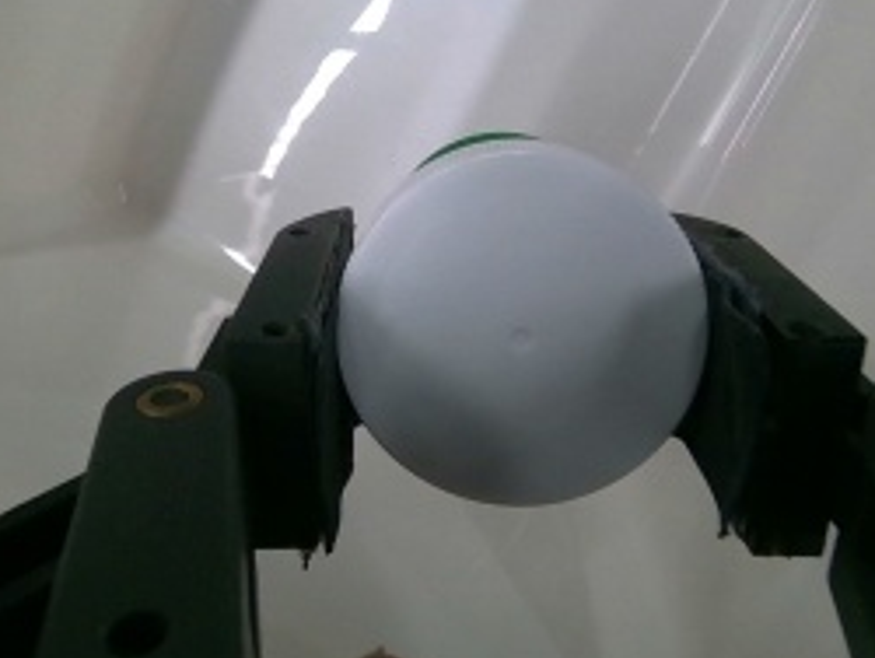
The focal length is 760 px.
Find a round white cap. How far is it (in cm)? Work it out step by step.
Position in the image: (523, 323)
Endpoints: (341, 323), (705, 323)
Span in pixels = 705 - 341 = 364 px
True span ~ 4.2 cm
Depth = focal length * true span / span in pixels = 760 * 4.2 / 364 = 8.8 cm
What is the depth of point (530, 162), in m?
0.09
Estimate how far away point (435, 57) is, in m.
0.21
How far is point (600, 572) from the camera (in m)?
0.23
